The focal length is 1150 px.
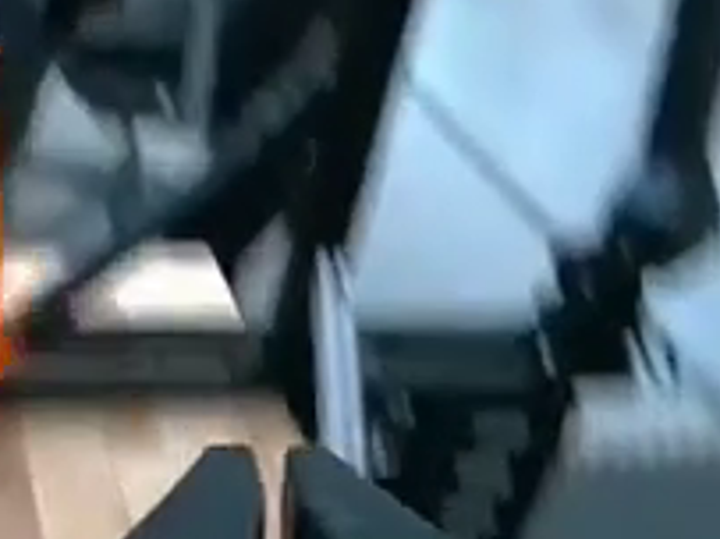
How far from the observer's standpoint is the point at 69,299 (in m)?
0.721

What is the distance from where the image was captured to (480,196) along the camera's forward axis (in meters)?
3.117

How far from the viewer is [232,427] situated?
29.73 inches

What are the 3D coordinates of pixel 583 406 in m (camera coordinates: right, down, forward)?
(0.164, 0.104, 0.899)

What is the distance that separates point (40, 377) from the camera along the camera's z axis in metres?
0.724

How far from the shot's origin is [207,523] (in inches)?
3.30

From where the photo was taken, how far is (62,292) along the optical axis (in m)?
0.713

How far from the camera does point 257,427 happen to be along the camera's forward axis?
2.501 ft

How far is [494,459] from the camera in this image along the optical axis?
0.872m

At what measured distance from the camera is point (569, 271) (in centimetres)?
88.1

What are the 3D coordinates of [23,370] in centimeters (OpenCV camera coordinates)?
(-21.9, 6.6, 72.1)
